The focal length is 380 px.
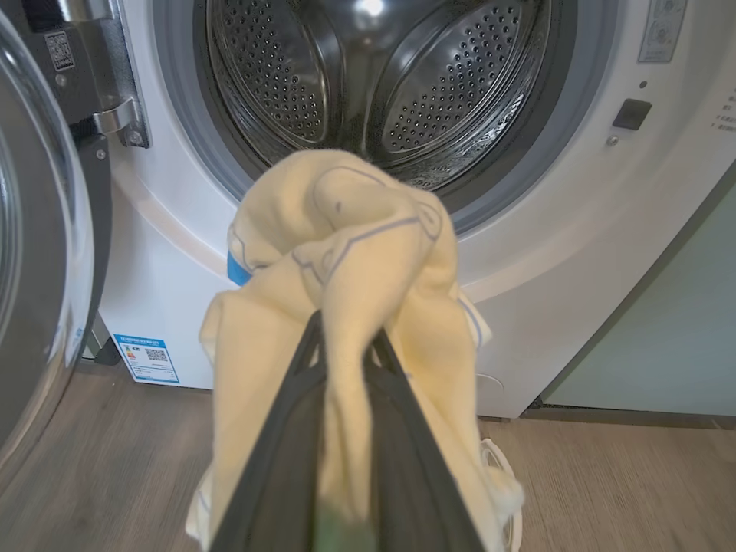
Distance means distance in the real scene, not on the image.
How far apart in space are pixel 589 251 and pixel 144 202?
424 millimetres

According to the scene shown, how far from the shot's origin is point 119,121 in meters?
0.278

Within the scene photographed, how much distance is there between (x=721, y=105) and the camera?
0.270 m

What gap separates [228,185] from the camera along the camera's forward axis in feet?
1.108

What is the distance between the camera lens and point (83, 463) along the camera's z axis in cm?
49.1

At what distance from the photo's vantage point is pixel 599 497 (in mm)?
558

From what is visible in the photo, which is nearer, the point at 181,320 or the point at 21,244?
the point at 21,244

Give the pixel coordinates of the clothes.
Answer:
(350,230)

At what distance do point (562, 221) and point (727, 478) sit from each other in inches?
24.05

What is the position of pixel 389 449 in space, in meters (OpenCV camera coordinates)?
(0.004, 0.031, 0.067)

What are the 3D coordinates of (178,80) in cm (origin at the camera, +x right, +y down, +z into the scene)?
(-14.5, -15.0, 27.6)

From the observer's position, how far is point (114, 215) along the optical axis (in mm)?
344

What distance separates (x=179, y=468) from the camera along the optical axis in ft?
1.649

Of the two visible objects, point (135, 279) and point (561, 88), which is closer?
point (561, 88)

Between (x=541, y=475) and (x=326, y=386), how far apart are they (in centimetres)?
61.8

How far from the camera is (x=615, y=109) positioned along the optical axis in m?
0.290

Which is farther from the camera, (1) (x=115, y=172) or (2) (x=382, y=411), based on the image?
(1) (x=115, y=172)

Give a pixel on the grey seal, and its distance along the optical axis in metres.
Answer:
(208, 137), 0.307 metres

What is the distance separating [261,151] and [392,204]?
30.8 centimetres
